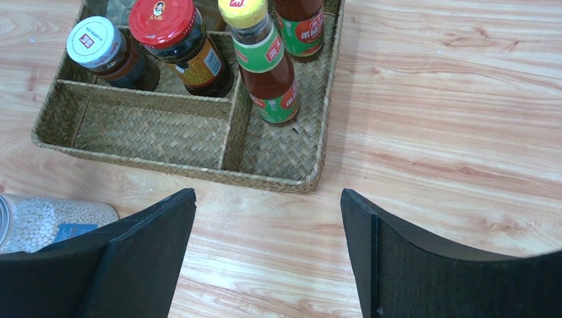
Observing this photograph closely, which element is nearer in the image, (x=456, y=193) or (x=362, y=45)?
(x=456, y=193)

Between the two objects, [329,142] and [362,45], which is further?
[362,45]

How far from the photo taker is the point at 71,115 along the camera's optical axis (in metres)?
0.396

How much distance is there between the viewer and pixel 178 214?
0.124 meters

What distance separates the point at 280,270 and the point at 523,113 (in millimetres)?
334

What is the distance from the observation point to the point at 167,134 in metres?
0.387

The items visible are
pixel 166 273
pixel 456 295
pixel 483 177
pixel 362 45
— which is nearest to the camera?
pixel 456 295

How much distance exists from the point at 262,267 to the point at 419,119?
257 millimetres

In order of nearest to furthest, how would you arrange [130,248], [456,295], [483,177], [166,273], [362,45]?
[456,295] < [130,248] < [166,273] < [483,177] < [362,45]

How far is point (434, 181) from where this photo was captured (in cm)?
32.3

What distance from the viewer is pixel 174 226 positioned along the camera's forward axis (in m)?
0.120

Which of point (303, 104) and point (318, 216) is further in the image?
point (303, 104)

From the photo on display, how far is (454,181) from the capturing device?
0.319 meters

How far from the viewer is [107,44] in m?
0.316

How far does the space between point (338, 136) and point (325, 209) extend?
0.091 m

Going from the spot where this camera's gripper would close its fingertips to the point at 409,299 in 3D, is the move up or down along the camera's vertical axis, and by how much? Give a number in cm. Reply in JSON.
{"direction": "down", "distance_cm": 1.7}

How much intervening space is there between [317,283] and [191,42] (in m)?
0.286

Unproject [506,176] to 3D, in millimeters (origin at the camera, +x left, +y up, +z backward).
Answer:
(-253, -21, -313)

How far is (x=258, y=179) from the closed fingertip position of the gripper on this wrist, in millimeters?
146

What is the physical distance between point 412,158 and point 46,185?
49.2 cm

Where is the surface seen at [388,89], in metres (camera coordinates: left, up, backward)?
(-0.138, 0.085, -0.357)

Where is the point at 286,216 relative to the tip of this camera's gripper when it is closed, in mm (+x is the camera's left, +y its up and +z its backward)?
(-15, -50, -189)

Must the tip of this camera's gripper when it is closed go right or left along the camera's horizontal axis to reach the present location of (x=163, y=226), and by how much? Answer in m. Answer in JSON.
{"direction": "left", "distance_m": 0.038}

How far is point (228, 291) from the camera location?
328 millimetres

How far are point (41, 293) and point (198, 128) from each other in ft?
1.113

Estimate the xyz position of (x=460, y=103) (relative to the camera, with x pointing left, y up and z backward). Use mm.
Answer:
(-218, 65, -339)

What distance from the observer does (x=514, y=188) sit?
12.15 inches
